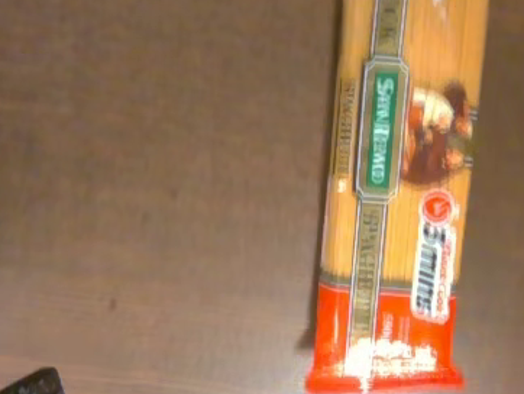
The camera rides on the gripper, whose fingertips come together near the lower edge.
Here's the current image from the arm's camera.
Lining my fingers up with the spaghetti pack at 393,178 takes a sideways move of 45 mm right.
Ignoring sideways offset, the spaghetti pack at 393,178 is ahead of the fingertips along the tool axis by 185 mm.
